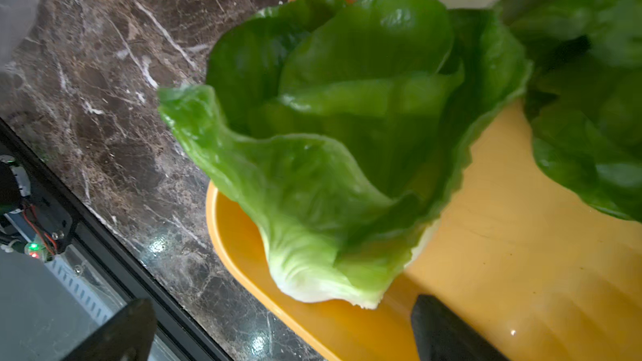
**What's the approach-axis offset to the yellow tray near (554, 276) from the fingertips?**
6.7 cm in the pointing direction.

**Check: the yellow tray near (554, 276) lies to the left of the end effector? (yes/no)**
no

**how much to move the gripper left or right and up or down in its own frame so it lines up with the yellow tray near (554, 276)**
Go 18.1 cm to the right and 5.9 cm down.

